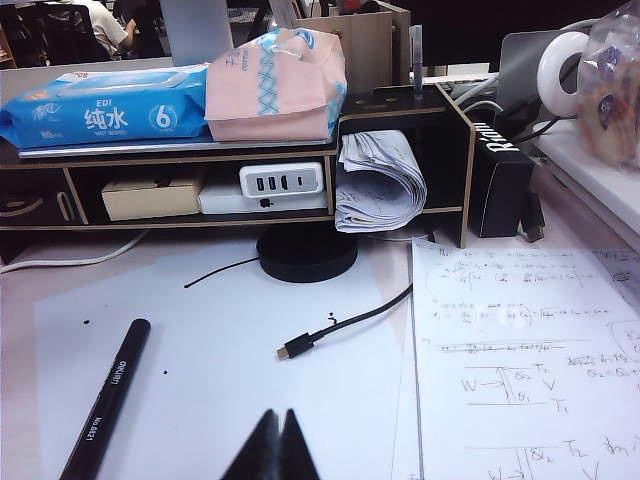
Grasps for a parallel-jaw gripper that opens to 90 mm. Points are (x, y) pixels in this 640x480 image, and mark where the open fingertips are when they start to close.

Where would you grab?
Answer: [[338, 320], [357, 339]]

